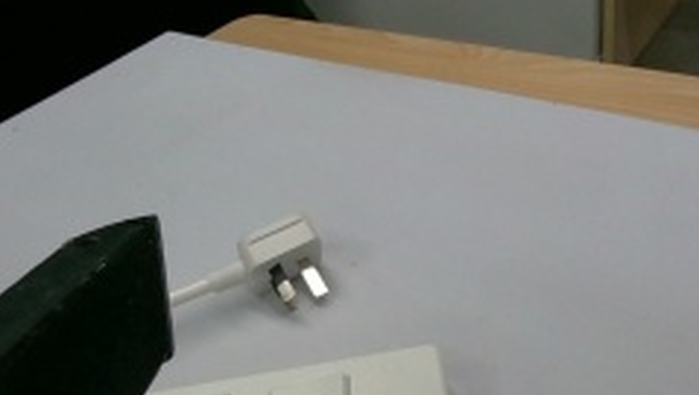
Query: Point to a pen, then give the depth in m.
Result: no pen in view
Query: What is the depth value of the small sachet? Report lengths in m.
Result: not in this picture
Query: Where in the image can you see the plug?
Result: <282, 250>
